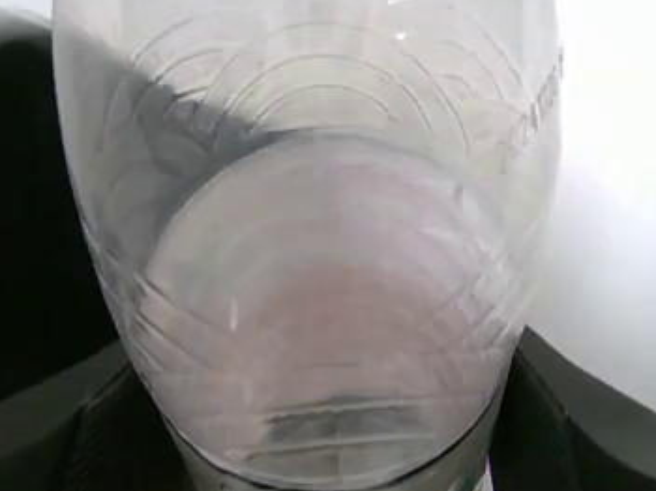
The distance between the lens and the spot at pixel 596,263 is 41 centimetres.
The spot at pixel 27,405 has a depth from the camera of 10 centimetres.
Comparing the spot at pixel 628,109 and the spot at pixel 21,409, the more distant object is the spot at pixel 628,109.
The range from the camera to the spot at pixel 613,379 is 40 centimetres.
